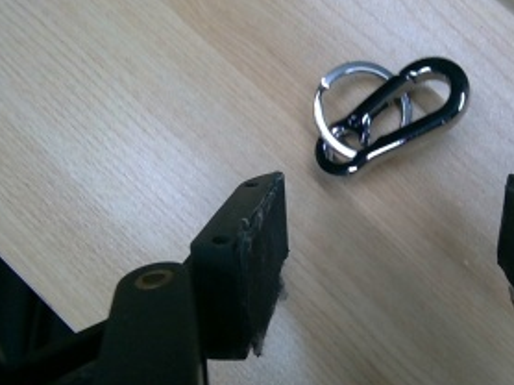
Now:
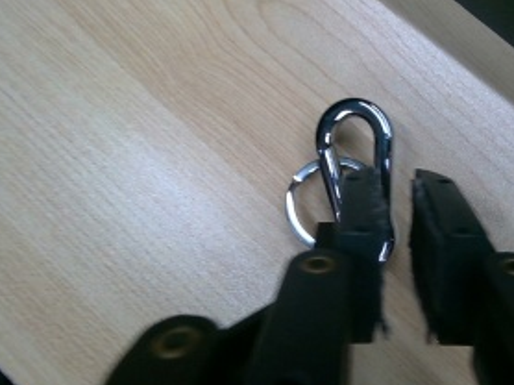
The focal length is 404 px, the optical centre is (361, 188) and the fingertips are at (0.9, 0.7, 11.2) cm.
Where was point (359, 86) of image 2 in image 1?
[392, 16]
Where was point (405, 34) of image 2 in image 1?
out of view
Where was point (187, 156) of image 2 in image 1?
[221, 83]
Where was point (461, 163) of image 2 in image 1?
[494, 93]
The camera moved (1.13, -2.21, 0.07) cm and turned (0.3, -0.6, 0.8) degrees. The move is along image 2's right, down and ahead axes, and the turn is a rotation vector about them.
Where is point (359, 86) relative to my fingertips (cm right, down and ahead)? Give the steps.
Same point in image 1: (392, 16)
Lens distortion: small
Without the rotation = (392, 16) rotated by (-0.3, 0.6, -0.8) degrees = (394, 18)
Disparity in y = 18 - 86 = -68 px
Pixels from centre = 18 - 188 = -170 px
Depth = (focal length · move down - pixels from centre · move ahead) / disparity = (404 · (-2.21) - (-170) · 0.07) / (-68) = (-892.84 - (-11.9)) / (-68) = -880.94 / (-68) = 13.0 cm
Right of the camera = (x - centre x) · depth / focal length = (359 - 361) · 13.0 / 404 = -0.1 cm
Down from the camera = (y - centre y) · depth / focal length = (86 - 188) · 13.0 / 404 = -3.3 cm
From the fingertips = (right, down, depth) - fingertips = (-0.1, -3.3, 13.0) - (0.9, 0.7, 11.2) = (-1.0, -4.0, 1.8) cm
Between the fingers? no
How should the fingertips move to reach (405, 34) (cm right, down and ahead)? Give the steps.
Same point in image 1: out of view, so can't triangulate
Depth ≈ 13.0 cm
Right of the camera = (x - centre x) · depth / focal length = (405 - 361) · 13.0 / 404 = 1.4 cm
Down from the camera = (y - centre y) · depth / focal length = (34 - 188) · 13.0 / 404 = -5.0 cm
From the fingertips = (right, down, depth) - fingertips = (1.4, -5.0, 13.0) - (0.9, 0.7, 11.2) = (0.5, -5.7, 1.8) cm
Between the fingers? no
